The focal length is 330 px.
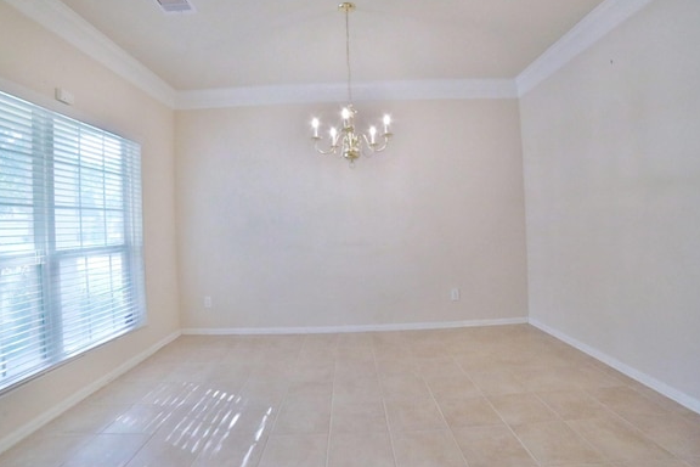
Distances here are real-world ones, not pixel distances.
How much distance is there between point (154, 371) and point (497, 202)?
379cm

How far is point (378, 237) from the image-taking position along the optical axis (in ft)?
12.4

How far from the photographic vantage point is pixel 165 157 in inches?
142

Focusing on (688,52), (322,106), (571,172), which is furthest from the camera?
(322,106)

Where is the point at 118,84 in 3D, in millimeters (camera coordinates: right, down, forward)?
(-2042, -1316, 2890)

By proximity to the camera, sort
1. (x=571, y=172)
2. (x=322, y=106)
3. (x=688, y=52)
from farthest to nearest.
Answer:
(x=322, y=106) → (x=571, y=172) → (x=688, y=52)

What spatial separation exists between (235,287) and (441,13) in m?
3.26

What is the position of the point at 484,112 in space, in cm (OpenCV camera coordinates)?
(153, -139, 380)

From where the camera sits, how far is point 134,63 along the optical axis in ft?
9.79

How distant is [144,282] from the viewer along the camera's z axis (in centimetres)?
318

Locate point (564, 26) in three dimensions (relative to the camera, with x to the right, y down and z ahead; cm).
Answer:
(175, -170, 270)

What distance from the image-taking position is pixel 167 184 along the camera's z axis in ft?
11.9

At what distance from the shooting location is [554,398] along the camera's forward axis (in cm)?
232

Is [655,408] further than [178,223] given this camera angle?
No

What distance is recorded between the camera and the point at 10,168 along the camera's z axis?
1.96 m

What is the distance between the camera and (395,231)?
3.78 meters

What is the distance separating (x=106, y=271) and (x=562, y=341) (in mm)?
4146

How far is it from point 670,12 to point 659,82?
1.34 feet

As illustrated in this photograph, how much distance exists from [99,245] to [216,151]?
1577 mm

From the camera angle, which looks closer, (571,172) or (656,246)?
(656,246)

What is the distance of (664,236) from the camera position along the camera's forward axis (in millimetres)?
2258

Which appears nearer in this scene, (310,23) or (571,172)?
(310,23)

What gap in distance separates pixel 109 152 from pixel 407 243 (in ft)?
9.72
